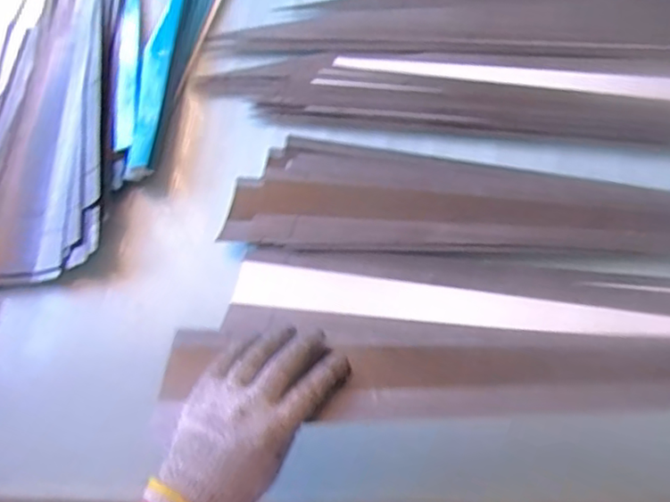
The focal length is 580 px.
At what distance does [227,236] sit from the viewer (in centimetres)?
68.2

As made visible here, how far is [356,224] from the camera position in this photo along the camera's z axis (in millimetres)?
653

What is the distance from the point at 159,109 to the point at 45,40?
10.33 inches

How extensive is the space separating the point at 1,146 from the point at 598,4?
2.814 ft

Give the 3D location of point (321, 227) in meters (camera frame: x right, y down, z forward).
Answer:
(-0.014, -0.026, 0.661)

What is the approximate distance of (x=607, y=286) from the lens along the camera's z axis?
58.9 centimetres

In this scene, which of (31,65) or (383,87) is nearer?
(383,87)

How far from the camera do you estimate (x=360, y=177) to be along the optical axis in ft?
2.25

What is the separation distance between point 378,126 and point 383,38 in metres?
0.18

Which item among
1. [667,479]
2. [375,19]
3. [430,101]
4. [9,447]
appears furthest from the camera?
[375,19]

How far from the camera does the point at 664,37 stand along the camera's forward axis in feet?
2.53

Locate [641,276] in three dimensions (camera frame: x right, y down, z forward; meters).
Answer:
(0.323, 0.027, 0.589)

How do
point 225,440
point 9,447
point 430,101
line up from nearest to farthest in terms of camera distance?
1. point 225,440
2. point 9,447
3. point 430,101

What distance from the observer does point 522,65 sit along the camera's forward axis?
78.3 centimetres

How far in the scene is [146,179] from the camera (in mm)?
743

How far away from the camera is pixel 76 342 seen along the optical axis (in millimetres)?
671

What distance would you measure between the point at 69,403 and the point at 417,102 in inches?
21.11

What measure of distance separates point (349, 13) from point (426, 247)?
44.1cm

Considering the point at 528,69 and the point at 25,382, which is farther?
the point at 528,69

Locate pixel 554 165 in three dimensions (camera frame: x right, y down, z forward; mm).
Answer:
(262, -102, 677)

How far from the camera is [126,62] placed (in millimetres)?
861

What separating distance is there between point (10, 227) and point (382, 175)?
42.7 centimetres

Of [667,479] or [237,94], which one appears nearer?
[667,479]
